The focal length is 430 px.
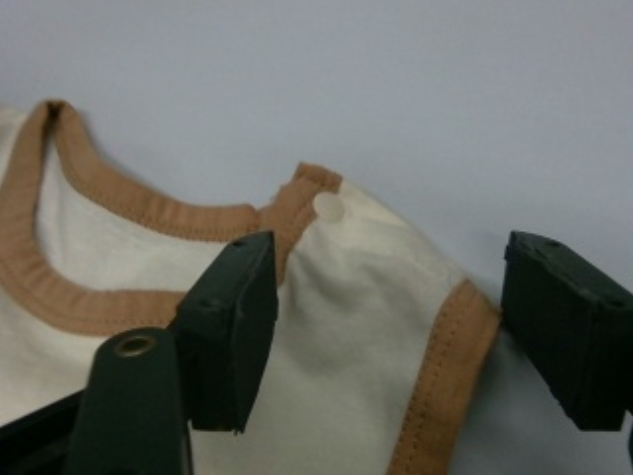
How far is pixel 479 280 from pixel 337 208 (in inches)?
1.58

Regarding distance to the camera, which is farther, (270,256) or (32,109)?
(32,109)

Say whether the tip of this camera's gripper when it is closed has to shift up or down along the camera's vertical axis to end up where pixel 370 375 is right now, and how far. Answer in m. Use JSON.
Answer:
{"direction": "down", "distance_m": 0.022}

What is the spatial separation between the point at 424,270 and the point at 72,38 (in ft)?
0.641

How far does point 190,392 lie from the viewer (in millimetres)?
67

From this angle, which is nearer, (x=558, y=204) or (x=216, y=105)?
(x=558, y=204)

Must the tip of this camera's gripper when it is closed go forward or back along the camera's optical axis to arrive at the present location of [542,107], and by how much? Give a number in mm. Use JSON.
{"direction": "forward", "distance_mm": 24}

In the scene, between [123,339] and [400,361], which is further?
[400,361]

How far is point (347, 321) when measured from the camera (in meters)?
0.095

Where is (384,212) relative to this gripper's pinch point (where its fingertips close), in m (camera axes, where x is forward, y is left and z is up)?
(0.006, 0.000, 0.013)

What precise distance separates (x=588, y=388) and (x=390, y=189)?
0.080 m

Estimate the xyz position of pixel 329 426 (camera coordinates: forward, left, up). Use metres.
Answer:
(0.087, -0.003, -0.038)

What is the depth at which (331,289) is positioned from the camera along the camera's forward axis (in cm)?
9.8

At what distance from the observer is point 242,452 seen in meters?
0.089

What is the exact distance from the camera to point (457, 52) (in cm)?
15.4

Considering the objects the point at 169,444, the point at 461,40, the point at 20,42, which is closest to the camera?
the point at 169,444

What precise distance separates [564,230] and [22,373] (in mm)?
141

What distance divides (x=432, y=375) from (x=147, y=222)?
8.6 cm

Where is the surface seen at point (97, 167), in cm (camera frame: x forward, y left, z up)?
(14.2, 6.9, 2.2)

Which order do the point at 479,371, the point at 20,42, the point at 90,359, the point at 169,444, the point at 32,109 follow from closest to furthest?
the point at 169,444
the point at 479,371
the point at 90,359
the point at 32,109
the point at 20,42

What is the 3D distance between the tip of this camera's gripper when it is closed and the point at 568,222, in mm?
53

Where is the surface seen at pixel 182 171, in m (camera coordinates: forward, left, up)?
(0.149, 0.044, 0.022)

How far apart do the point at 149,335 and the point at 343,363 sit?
0.136ft

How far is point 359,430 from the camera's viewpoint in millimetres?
86

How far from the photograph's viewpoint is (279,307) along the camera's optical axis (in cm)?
10.0

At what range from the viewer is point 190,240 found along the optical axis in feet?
0.388

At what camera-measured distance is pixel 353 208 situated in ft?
0.378
